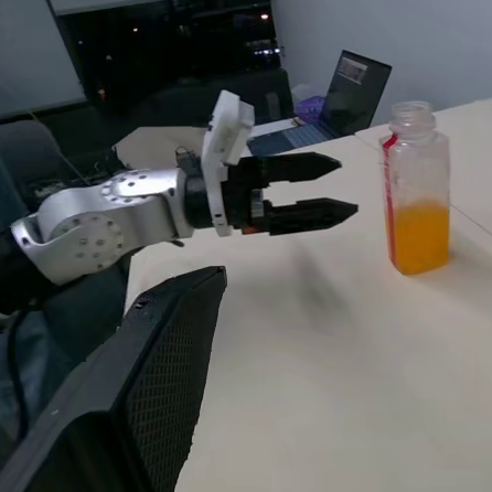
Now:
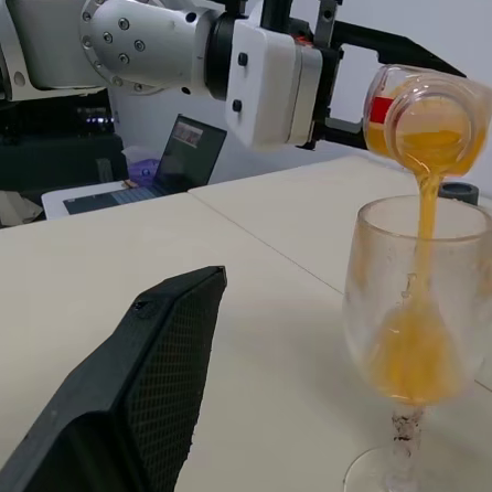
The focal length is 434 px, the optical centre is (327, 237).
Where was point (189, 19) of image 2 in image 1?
moved
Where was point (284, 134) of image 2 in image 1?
moved
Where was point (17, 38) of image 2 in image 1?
moved
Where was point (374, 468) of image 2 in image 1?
out of view
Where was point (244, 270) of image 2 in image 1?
hidden
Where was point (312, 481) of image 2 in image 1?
[482, 442]
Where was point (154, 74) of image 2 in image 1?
moved
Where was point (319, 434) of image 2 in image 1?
[489, 397]
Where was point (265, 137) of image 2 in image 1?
moved
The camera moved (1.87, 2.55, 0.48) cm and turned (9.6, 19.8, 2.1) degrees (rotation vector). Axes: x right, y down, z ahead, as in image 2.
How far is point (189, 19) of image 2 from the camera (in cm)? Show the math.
In image 1: it moved, so can't triangulate
Depth by eye ≈ 22.0 cm
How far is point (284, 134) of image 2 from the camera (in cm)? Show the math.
In image 1: it moved, so can't triangulate
Depth by eye ≈ 19.2 cm
